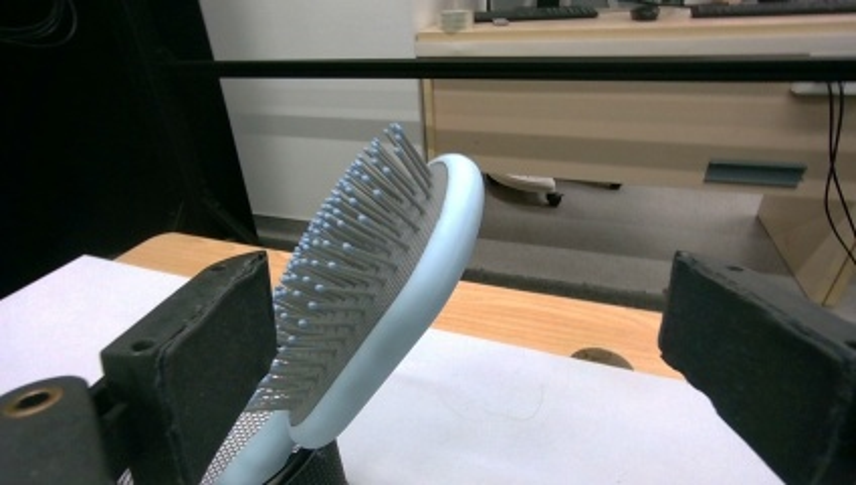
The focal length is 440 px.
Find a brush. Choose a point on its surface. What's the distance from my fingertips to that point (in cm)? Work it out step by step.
Where the fingertips would meet: pixel (461, 267), depth ~ 11.2 cm
Brush: pixel (372, 273), depth ~ 12.3 cm
Forward = object depth - fingertip depth = 12.3 - 11.2 = 1.1 cm
Right of the fingertips ~ -2.4 cm
Down from the fingertips ~ 0.2 cm
Distance = sqrt(forward**2 + right**2 + down**2) = sqrt(1.1**2 + (-2.4)**2 + 0.2**2) = 2.6 cm
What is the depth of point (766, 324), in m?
0.069
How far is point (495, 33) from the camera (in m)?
1.158
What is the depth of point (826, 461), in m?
0.060
